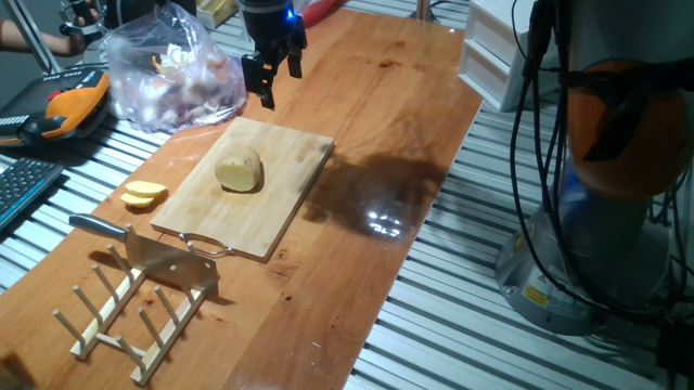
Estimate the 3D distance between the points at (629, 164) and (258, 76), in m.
0.500
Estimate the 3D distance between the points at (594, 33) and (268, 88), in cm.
46.6
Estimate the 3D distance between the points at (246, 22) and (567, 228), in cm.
53.3
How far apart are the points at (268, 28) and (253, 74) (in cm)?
6.9
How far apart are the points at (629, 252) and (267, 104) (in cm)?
56.1
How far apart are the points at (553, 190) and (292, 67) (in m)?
0.464
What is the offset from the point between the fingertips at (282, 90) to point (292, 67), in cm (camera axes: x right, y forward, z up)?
1.5, 1.3, 4.2
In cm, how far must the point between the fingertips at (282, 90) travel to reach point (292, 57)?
5.7
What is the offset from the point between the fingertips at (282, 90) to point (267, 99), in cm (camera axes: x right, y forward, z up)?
-1.8, -4.9, -2.4
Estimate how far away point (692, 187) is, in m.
0.512
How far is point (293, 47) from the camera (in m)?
0.793
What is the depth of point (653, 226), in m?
0.649
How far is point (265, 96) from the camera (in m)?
0.784
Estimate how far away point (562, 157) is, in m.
0.548
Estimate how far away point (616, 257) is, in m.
0.649
